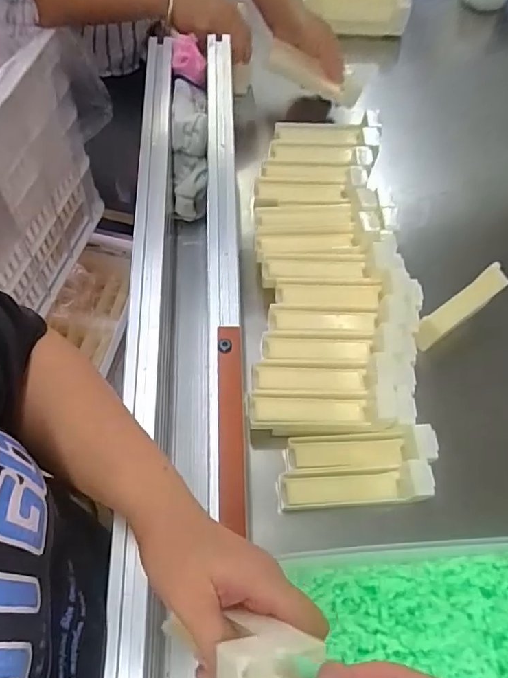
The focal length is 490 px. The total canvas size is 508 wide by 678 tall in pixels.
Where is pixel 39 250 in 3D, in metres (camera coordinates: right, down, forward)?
(-0.324, -0.131, 0.735)

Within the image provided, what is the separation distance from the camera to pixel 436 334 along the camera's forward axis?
1.848ft

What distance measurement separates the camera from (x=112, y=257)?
1.106 meters

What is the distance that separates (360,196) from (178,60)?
26.7 centimetres

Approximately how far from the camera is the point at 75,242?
2.713 ft

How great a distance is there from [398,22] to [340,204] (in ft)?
1.381

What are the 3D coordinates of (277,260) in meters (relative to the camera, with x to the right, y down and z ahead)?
(0.027, -0.089, 0.591)

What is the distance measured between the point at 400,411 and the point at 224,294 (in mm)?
289

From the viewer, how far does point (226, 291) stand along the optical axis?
66.7cm

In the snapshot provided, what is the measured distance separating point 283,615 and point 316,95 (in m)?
0.758

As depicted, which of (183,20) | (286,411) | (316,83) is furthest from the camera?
(316,83)

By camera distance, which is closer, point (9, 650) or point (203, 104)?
point (9, 650)

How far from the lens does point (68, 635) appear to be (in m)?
0.277

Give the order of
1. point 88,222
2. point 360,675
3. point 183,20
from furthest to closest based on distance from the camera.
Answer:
point 88,222 > point 183,20 > point 360,675

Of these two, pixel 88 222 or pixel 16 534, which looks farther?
pixel 88 222

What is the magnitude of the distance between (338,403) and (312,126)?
43.9cm

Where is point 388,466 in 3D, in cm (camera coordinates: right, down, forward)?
(13.6, 13.2, 50.0)

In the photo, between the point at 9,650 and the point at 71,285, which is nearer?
the point at 9,650

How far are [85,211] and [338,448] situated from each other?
0.600m

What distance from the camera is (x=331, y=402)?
1.651 feet

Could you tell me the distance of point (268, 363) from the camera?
1.698 ft

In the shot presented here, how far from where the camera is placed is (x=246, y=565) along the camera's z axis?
23.9cm

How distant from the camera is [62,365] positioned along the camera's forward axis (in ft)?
1.094
